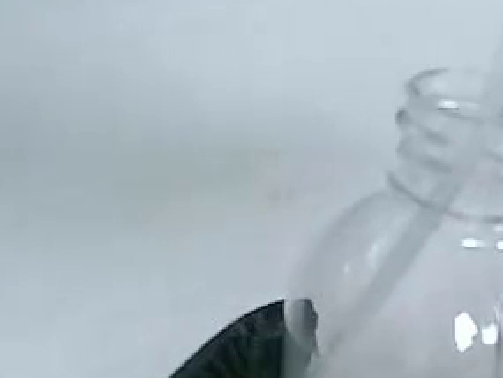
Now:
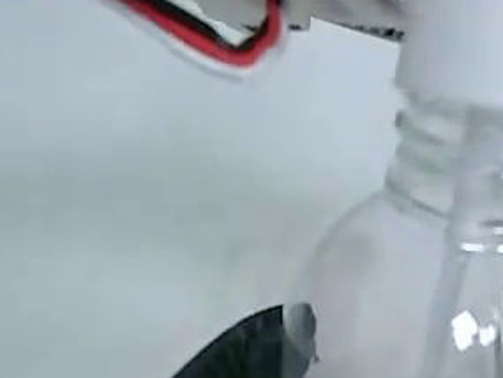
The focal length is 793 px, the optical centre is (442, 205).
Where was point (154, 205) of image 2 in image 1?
[202, 144]
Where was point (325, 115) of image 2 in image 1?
[376, 57]
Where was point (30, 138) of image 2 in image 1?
[78, 72]
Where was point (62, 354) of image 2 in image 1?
[110, 290]
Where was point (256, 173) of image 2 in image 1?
[306, 114]
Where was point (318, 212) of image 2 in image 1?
[369, 156]
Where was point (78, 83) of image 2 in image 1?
[126, 18]
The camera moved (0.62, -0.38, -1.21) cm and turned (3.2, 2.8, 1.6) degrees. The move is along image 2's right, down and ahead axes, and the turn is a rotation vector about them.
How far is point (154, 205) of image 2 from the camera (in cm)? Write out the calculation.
Same point in image 1: (202, 144)
Lens distortion: small
Corrected for the turn = (202, 144) rotated by (-3.2, -2.8, -1.6) degrees = (159, 195)
Disparity in y = 195 − 205 = -10 px
Pixels from centre = 195 − 205 = -10 px
Depth = (focal length × move down − pixels from centre × move ahead) ÷ disparity = (793 × (-0.38) − (-10) × (-1.21)) ÷ (-10) = (-301.34 − 12.1) ÷ (-10) = -313.44 ÷ (-10) = 31.3 cm
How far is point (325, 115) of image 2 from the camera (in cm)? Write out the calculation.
Same point in image 1: (376, 57)
Lens distortion: small
Corrected for the turn = (376, 57) rotated by (-3.2, -2.8, -1.6) degrees = (334, 104)
Disparity in y = 104 − 115 = -11 px
Pixels from centre = 104 − 205 = -101 px
Depth = (focal length × move down − pixels from centre × move ahead) ÷ disparity = (793 × (-0.38) − (-101) × (-1.21)) ÷ (-11) = (-301.34 − 122.21) ÷ (-11) = -423.55 ÷ (-11) = 38.5 cm
